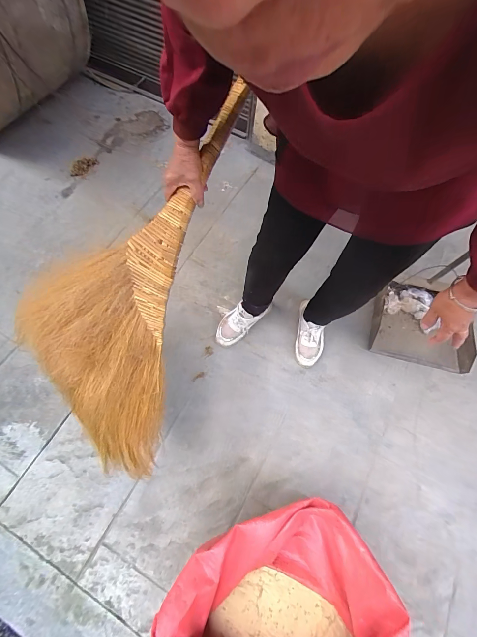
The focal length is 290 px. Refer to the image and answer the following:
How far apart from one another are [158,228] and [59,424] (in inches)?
27.22

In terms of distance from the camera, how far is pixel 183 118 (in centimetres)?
48.3

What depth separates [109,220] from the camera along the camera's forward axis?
1159 mm

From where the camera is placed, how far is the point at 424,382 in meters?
1.01

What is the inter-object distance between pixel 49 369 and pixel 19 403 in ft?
1.45

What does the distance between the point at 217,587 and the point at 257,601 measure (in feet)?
0.31

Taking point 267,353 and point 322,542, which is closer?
point 322,542

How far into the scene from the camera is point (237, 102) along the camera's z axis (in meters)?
0.56

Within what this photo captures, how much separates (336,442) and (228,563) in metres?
0.48

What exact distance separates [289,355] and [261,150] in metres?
0.89

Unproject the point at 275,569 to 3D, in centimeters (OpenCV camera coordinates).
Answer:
(7.4, 50.5, 59.3)

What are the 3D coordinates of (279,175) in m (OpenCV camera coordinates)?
(0.082, -0.286, 0.591)

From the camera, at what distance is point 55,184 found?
3.932 feet

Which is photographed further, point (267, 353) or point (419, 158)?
point (267, 353)

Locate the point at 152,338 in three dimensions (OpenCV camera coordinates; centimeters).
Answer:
(-18.0, 4.2, 61.2)

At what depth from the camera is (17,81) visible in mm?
1024

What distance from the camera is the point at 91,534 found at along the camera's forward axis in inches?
30.97

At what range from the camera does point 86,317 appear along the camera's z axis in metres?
0.57

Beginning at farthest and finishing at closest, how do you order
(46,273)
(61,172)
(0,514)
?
(61,172), (46,273), (0,514)

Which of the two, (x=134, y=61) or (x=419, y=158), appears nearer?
(x=419, y=158)

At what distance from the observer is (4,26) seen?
3.009 feet

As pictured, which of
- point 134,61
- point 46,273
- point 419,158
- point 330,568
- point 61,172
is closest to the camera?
point 419,158

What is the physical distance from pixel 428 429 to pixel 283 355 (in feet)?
1.72
